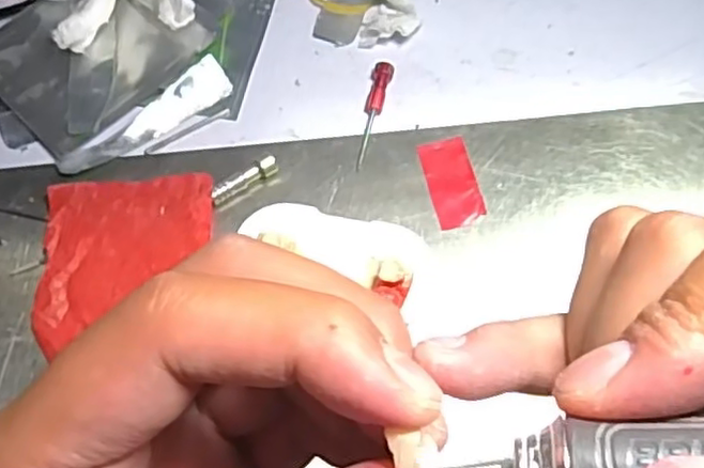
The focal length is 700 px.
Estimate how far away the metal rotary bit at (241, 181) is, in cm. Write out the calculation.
Opposite edges: (212, 200), (277, 163)
Real size across the line of sight ≈ 3.4 cm
Size in pixels = √((277 - 212)² + (200 - 163)²) = 75 px
Distance from the camera = focal length × real size / size in pixels = 700 × 3.4 / 75 = 31.7 cm
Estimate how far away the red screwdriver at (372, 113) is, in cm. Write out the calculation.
Opposite edges: (390, 63), (355, 169)
Real size across the line of sight ≈ 5.3 cm
Size in pixels = √((390 - 355)² + (169 - 63)²) = 112 px
Distance from the camera = focal length × real size / size in pixels = 700 × 5.3 / 112 = 33.1 cm
